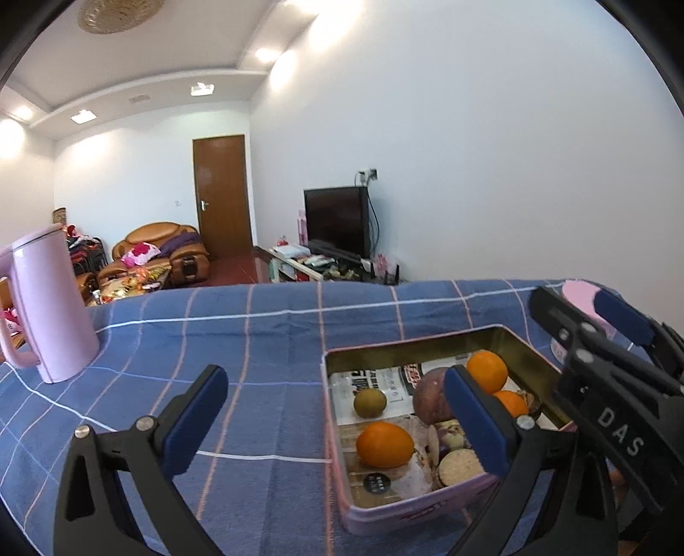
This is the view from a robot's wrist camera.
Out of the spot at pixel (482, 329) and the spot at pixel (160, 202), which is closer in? The spot at pixel (482, 329) is in front.
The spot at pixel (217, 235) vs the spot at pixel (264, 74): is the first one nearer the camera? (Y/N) N
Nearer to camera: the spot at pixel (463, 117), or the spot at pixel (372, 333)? That would be the spot at pixel (372, 333).
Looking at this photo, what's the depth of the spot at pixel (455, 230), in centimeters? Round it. Depth: 112 centimeters.
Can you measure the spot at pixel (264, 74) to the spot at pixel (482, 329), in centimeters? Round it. Roughly 398 centimeters.
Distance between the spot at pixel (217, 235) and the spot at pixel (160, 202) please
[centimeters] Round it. 113 centimeters
